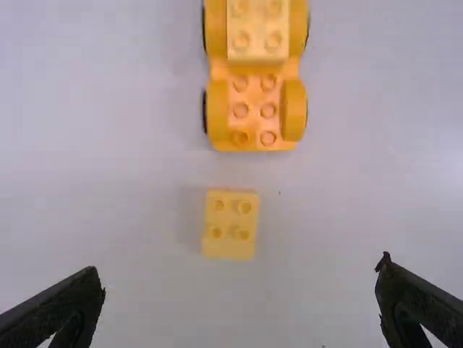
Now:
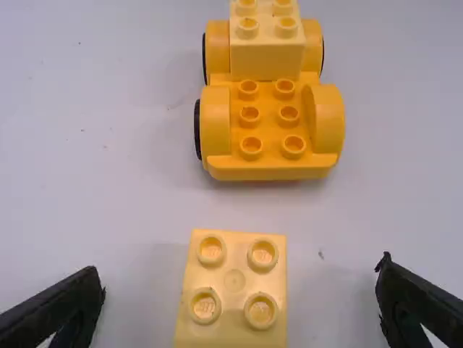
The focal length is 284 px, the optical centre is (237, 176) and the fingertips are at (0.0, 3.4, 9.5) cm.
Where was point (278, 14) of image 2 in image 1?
[269, 19]
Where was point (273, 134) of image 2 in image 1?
[256, 124]
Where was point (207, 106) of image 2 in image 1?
[212, 105]
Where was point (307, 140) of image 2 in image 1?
[279, 131]
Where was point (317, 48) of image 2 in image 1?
[302, 33]
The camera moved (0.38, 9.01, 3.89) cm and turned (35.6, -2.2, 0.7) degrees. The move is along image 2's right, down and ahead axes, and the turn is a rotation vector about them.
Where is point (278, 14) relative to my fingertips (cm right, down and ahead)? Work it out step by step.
Match in image 1: (269, 19)
Lens distortion: small
Corrected for the turn = (269, 19) rotated by (-35.6, 2.2, -0.7) degrees = (275, 209)
Parallax in y = 209 − 14 = 195 px
Pixels from centre = 209 − 176 = 33 px
Depth = (focal length × move down − pixels from centre × move ahead) / parallax = (284 × 9.01 − 33 × 3.89) / 195 = (2558.84 − 128.37) / 195 = 2430.47 / 195 = 12.5 cm
Right of the camera = (x − centre x) × depth / focal length = (278 − 237) × 12.5 / 284 = 1.8 cm
Down from the camera = (y − centre y) × depth / focal length = (14 − 176) × 12.5 / 284 = -7.1 cm
From the fingertips = (right, down, depth) − fingertips = (1.8, -7.1, 12.5) − (0.0, 3.4, 9.5) = (1.8, -10.5, 3.0) cm
Between the fingers? no
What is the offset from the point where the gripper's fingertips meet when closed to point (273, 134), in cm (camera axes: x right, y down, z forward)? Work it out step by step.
Match in image 1: (256, 124)
Lens distortion: small
Corrected for the turn = (256, 124) rotated by (-35.6, 2.2, -0.7) degrees = (270, 310)
Parallax in y = 310 − 134 = 176 px
Pixels from centre = 310 − 176 = 134 px
Depth = (focal length × move down − pixels from centre × move ahead) / parallax = (284 × 9.01 − 134 × 3.89) / 176 = (2558.84 − 521.26) / 176 = 2037.58 / 176 = 11.6 cm
Right of the camera = (x − centre x) × depth / focal length = (273 − 237) × 11.6 / 284 = 1.5 cm
Down from the camera = (y − centre y) × depth / focal length = (134 − 176) × 11.6 / 284 = -1.7 cm
From the fingertips = (right, down, depth) − fingertips = (1.5, -1.7, 11.6) − (0.0, 3.4, 9.5) = (1.5, -5.1, 2.1) cm
Between the fingers? no
